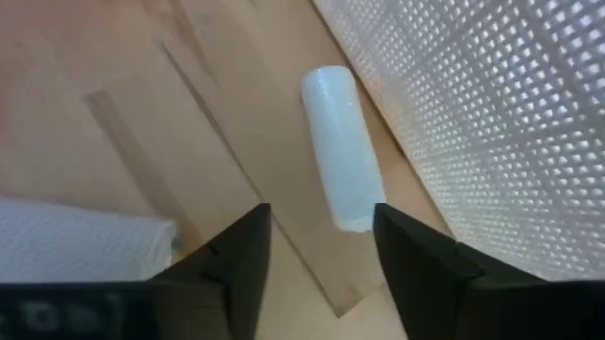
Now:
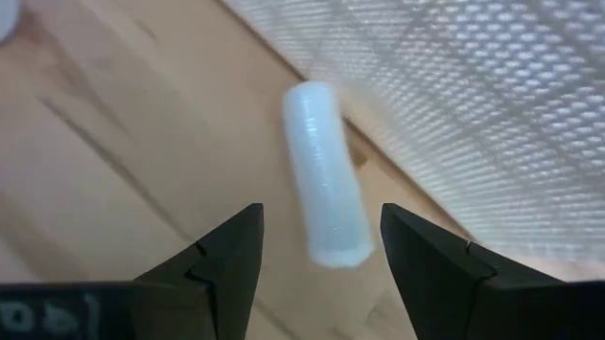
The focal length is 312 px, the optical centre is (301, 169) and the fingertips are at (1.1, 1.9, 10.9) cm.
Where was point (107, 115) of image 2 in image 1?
[203, 64]
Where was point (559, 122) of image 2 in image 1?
[552, 157]
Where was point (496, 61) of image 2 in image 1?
[511, 90]
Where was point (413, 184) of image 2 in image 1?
[421, 185]
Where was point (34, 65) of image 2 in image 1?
[154, 10]
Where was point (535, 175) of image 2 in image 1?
[523, 202]
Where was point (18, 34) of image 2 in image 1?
out of view
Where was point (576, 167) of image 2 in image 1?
[558, 202]
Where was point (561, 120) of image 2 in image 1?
[554, 156]
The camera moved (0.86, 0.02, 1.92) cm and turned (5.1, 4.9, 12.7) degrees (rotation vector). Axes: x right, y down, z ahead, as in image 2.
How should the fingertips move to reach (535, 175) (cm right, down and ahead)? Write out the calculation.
Match in image 1: (523, 202)
Lens distortion: too large to triangulate
Depth ≈ 11.0 cm
Right of the camera ≈ 8.4 cm
Down from the camera ≈ 0.2 cm
From the fingertips = (right, down, depth) - fingertips = (8.4, 0.2, 11.0) - (1.1, 1.9, 10.9) = (7.3, -1.7, 0.1) cm
If I closed now, would that point be between the fingertips? no
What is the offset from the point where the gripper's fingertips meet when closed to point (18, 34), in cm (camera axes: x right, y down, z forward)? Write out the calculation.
Match in image 1: out of view, so can't triangulate
Depth ≈ 13.2 cm
Right of the camera ≈ -12.1 cm
Down from the camera ≈ -5.8 cm
From the fingertips = (right, down, depth) - fingertips = (-12.1, -5.8, 13.2) - (1.1, 1.9, 10.9) = (-13.2, -7.7, 2.3) cm
If I closed now, would that point be between the fingertips? no
